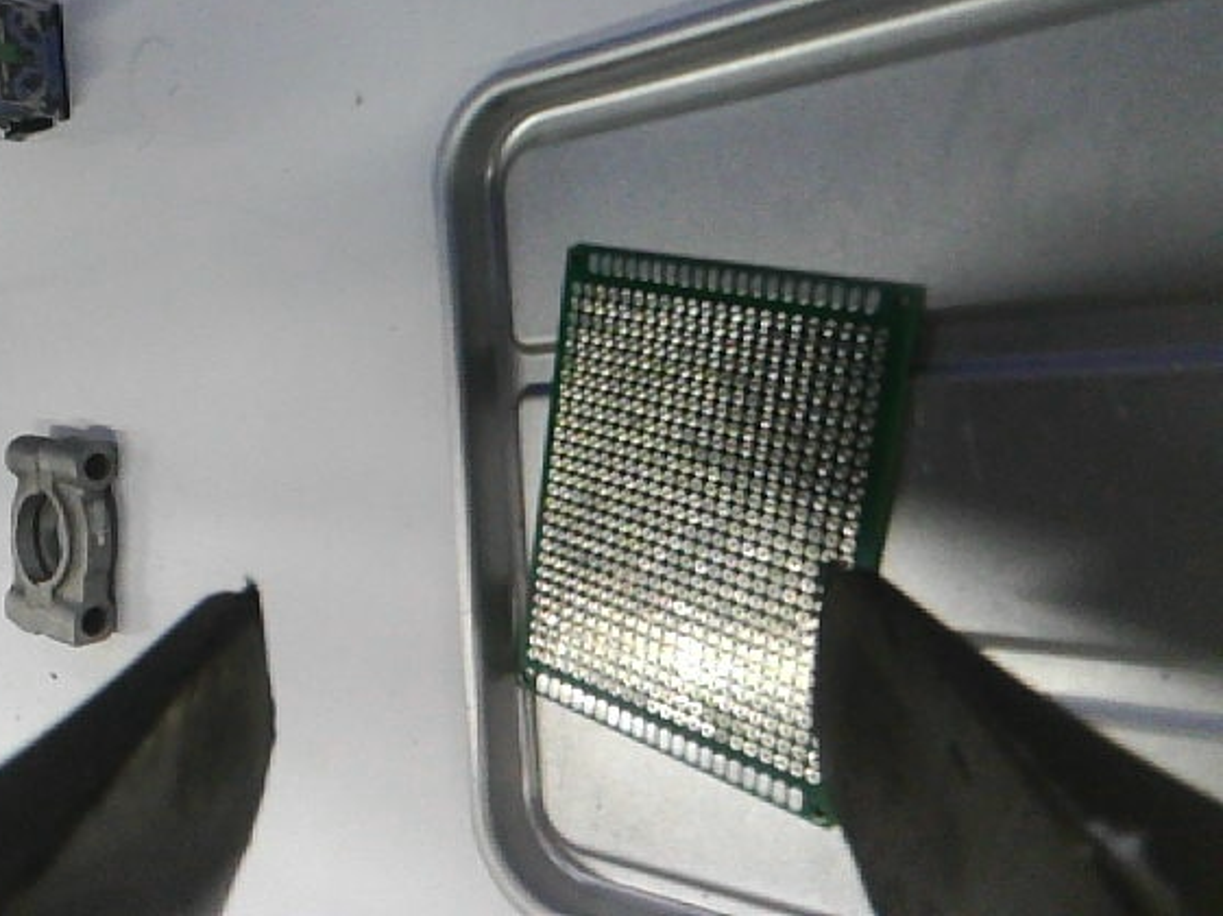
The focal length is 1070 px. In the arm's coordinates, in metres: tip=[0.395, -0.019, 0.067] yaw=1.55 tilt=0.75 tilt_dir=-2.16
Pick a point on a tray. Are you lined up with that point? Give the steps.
Tray: pixel (977, 118)
Going straight down, the gripper lands at: (780, 581)
Gap right in the picture ~ 0.030 m
Gap up in the picture ~ 0.064 m
Picture right, in the arm's axes = (cos(yaw), sin(yaw)) = (cos(1.55), sin(1.55)) = (0.021, 1.000)
Picture up, in the arm's axes = (-sin(yaw), cos(yaw)) = (-1.000, 0.021)
Move = gap right * picture right + gap up * picture up = 0.030 * (0.021, 1.000) + 0.064 * (-1.000, 0.021) = (-0.063, 0.031) m
Target = tip + move = (0.395, -0.019) + (-0.063, 0.031) = (0.332, 0.012) m
Distance to move = sqrt((-0.063)**2 + 0.031**2) = 0.070 m
Lined up (within 0.02 m)? 0.070 >= 0.02, so no
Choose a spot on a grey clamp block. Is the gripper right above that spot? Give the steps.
Grey clamp block: pixel (62, 507)
Going straight down, the gripper lands at: (780, 581)
Gap right in the picture ~ -0.198 m
Gap up in the picture ~ 0.002 m
Picture right, in the arm's axes = (cos(yaw), sin(yaw)) = (cos(1.55), sin(1.55)) = (0.021, 1.000)
Picture up, in the arm's axes = (-sin(yaw), cos(yaw)) = (-1.000, 0.021)
Move = gap right * picture right + gap up * picture up = -0.198 * (0.021, 1.000) + 0.002 * (-1.000, 0.021) = (-0.006, -0.198) m
Target = tip + move = (0.395, -0.019) + (-0.006, -0.198) = (0.389, -0.217) m
Distance to move = sqrt((-0.006)**2 + (-0.198)**2) = 0.198 m
Lined up (within 0.02 m)? 0.198 >= 0.02, so no
